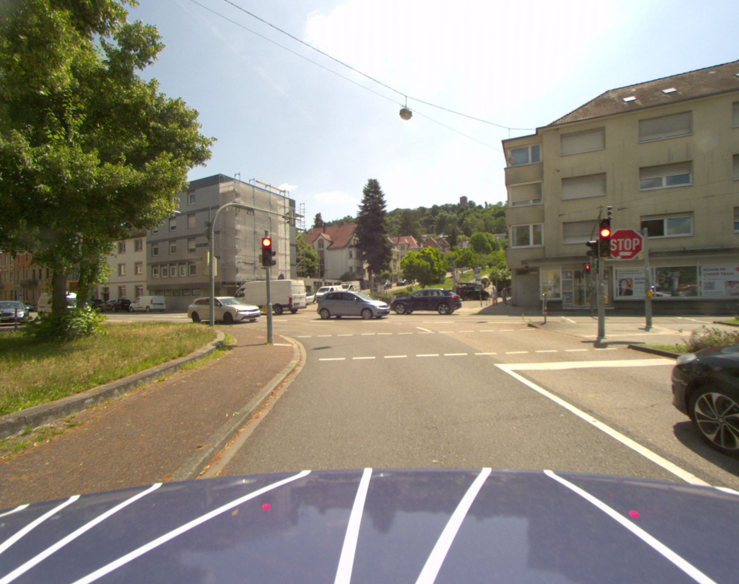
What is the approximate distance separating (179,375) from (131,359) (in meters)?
1.29

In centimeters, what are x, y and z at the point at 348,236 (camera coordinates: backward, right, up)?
(-7118, -417, 1130)

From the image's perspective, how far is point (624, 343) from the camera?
949 cm

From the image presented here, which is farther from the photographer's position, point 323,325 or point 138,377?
point 323,325

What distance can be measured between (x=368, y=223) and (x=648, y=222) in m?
49.4

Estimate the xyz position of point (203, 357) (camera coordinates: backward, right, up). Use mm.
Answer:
(-7762, -3680, -1456)

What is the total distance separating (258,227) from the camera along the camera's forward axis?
39516mm

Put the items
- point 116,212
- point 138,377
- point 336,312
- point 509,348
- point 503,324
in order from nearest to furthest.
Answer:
point 138,377 < point 509,348 < point 116,212 < point 503,324 < point 336,312

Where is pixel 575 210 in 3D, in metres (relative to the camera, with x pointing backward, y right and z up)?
(-23.12, 13.58, 5.37)

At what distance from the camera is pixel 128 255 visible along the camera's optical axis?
153ft

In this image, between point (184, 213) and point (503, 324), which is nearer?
point (503, 324)

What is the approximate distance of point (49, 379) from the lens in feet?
18.7

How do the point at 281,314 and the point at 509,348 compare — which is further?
the point at 281,314

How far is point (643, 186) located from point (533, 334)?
21.8m

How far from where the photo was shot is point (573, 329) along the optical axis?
1240cm

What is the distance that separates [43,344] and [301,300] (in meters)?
17.1

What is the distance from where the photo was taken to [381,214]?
70.2m

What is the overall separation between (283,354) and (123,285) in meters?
49.2

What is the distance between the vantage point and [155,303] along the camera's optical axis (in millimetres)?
38723

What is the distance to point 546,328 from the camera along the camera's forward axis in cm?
1276

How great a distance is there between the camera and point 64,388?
486 centimetres

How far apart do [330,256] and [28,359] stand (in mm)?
63248

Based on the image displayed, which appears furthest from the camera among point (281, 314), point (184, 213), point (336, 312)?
point (184, 213)
